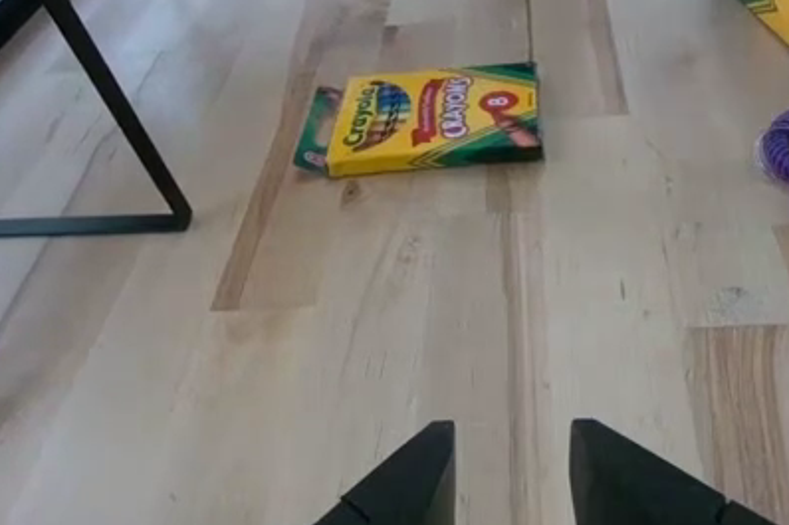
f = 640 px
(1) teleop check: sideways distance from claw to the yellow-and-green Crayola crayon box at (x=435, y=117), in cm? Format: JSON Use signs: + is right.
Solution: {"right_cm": -2.2}
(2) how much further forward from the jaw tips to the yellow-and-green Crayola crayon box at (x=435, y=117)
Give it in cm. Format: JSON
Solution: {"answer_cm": 21.9}
